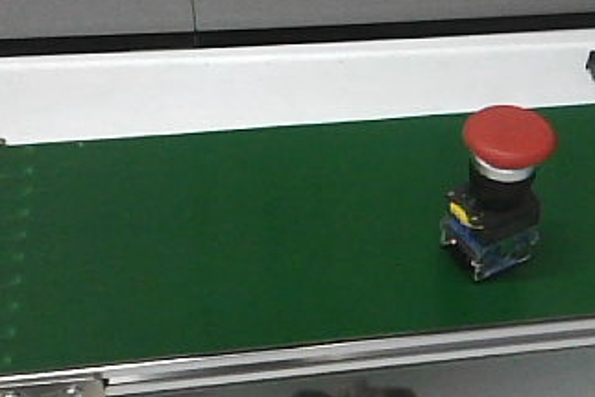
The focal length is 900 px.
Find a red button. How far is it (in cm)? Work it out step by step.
Position in the image: (509, 135)
Opposite edges: (464, 137), (557, 137)
Span in pixels = 557 - 464 = 93 px
True span ≈ 3.8 cm
Depth = focal length · true span / span in pixels = 900 · 3.8 / 93 = 36.8 cm
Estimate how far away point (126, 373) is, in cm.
38.0
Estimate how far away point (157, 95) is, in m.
0.61
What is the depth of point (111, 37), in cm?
64.7
